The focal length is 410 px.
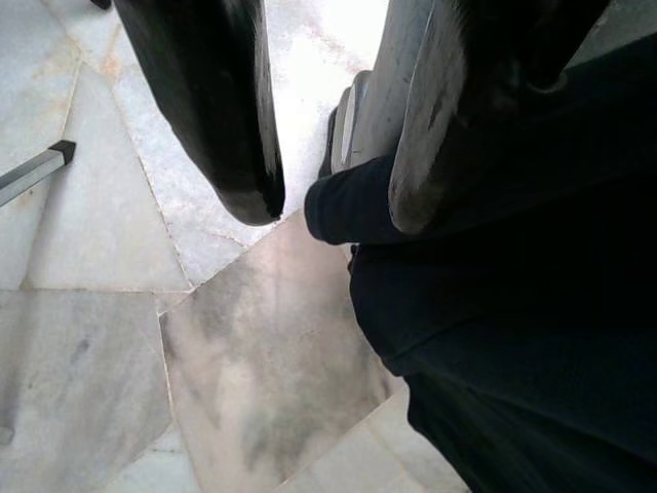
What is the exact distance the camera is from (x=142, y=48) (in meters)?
0.06

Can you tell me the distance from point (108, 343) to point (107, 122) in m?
0.31

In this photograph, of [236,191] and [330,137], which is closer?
[236,191]

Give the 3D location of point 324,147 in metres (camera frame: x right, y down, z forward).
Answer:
(-0.009, -0.153, 0.600)

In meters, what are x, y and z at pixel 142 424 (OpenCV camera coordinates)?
(-0.266, 0.243, 0.571)

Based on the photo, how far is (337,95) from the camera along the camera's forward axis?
23.67 inches

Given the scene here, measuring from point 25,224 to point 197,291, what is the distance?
259 mm

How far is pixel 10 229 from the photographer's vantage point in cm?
57.0

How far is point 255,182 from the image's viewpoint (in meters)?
0.07

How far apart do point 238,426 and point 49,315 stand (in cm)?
30.8

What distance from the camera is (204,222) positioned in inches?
23.03

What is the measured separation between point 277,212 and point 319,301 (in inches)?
19.53

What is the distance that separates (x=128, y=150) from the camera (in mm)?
581

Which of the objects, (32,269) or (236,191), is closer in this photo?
(236,191)

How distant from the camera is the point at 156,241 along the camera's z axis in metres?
0.58

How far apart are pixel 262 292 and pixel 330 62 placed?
13.81 inches

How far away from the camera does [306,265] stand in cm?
59.2

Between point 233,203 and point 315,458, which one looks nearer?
point 233,203

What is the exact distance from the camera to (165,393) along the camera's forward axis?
574 mm

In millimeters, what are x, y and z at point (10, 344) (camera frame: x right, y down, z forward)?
(-448, 129, 566)

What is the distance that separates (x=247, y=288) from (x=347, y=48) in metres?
0.38
